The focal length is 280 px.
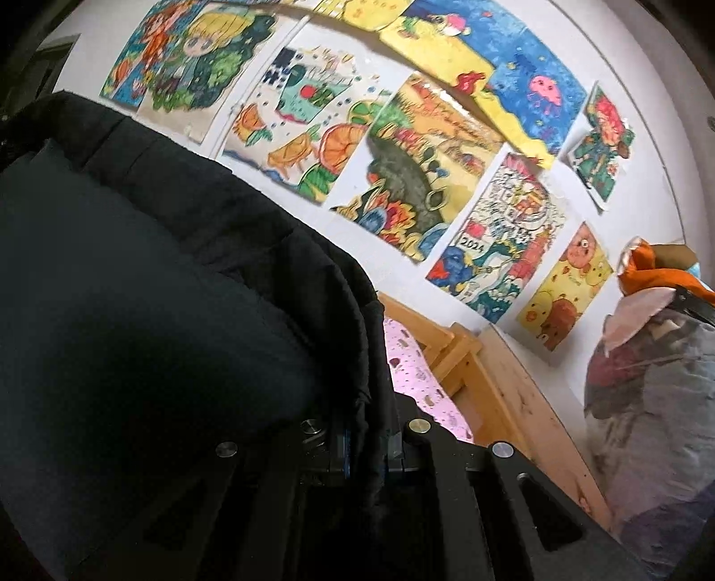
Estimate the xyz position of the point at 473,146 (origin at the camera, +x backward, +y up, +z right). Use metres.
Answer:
(-0.494, 0.338, 0.246)

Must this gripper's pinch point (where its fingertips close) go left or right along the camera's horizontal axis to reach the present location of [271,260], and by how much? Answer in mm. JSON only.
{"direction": "left", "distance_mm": 35}

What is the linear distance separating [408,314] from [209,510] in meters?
0.57

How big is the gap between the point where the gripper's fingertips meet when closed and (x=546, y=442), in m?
0.43

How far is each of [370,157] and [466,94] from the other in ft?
0.87

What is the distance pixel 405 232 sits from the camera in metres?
0.58

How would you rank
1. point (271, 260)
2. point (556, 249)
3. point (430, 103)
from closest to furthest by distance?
1. point (271, 260)
2. point (430, 103)
3. point (556, 249)

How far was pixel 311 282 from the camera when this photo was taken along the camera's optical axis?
10.1cm

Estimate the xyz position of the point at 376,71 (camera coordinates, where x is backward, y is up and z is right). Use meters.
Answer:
(-0.419, 0.475, 0.035)

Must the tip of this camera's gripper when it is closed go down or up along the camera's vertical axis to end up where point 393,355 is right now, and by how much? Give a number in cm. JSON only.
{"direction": "down", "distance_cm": 3.8}

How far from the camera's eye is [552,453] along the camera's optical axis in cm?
32.1

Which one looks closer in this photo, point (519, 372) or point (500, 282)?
point (519, 372)

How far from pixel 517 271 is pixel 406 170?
0.38m

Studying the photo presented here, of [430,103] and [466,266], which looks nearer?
[430,103]

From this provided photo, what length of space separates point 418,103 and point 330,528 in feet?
2.08

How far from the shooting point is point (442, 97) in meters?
0.45

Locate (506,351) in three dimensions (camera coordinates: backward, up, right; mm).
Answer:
(-554, -109, 329)

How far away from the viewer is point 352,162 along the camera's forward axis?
0.51 meters

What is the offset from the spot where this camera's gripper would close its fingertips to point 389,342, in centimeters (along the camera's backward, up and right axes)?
(-28.1, -2.2, 4.4)

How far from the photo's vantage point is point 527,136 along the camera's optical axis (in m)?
0.47

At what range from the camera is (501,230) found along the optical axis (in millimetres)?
580

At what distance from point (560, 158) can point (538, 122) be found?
0.11m

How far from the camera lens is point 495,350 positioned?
57.8 centimetres

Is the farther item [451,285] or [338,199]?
[451,285]

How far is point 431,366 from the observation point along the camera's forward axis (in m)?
0.65

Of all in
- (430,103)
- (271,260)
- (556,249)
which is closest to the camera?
(271,260)

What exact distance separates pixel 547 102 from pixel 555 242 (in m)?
0.38
